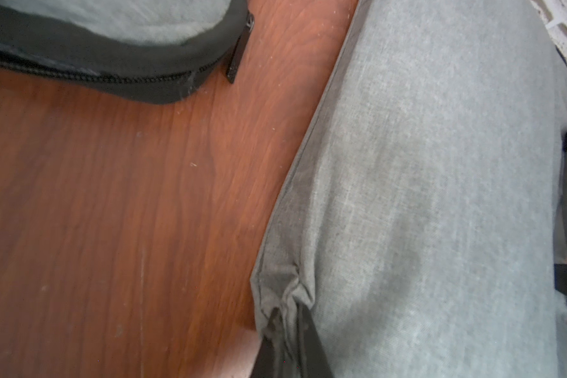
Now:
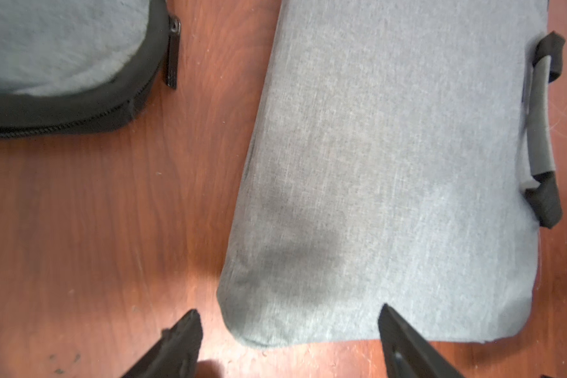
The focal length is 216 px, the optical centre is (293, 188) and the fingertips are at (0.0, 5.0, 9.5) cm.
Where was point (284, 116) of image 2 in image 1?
[351, 133]
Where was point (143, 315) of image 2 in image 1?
[127, 342]
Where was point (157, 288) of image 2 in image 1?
[155, 307]
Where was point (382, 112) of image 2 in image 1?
[456, 148]
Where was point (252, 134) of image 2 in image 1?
[300, 148]
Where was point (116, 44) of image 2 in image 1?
[191, 18]
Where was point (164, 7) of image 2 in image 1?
[245, 1]
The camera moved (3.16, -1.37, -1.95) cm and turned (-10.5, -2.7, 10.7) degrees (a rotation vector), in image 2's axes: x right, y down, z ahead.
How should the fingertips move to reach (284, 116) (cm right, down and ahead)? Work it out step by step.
Match in image 1: (351, 133)
Lens distortion: small
Corrected for the turn = (351, 133) rotated by (10.5, 2.7, -10.7) degrees = (351, 75)
Disparity in x = 351 − 284 = 67 px
Pixels from centre = 351 − 293 = 58 px
Depth = (focal length × move right − pixels from centre × move ahead) ÷ disparity = (216 × 3.16 − 58 × (-1.95)) ÷ 67 = (682.56 − (-113.1)) ÷ 67 = 795.66 ÷ 67 = 11.9 cm
Right of the camera ≈ -0.5 cm
Down from the camera ≈ -3.7 cm
Offset = (right, down, depth) − fingertips = (-0.5, -3.7, 11.9) − (0.0, 5.0, 9.5) = (-0.5, -8.7, 2.4) cm
Would closing now pinch that exact spot? no
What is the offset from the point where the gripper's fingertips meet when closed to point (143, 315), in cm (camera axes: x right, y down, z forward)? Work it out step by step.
Match in image 1: (127, 342)
Lens distortion: small
Corrected for the turn = (127, 342) rotated by (10.5, 2.7, -10.7) degrees = (183, 308)
Disparity in x = 183 − 143 = 40 px
Pixels from centre = 183 − 293 = -110 px
Depth = (focal length × move right − pixels from centre × move ahead) ÷ disparity = (216 × 3.16 − (-110) × (-1.95)) ÷ 40 = (682.56 − 214.5) ÷ 40 = 468.06 ÷ 40 = 11.7 cm
Right of the camera ≈ -8.1 cm
Down from the camera ≈ 6.4 cm
Offset = (right, down, depth) − fingertips = (-8.1, 6.4, 11.7) − (0.0, 5.0, 9.5) = (-8.1, 1.4, 2.2) cm
Would closing now pinch that exact spot? no
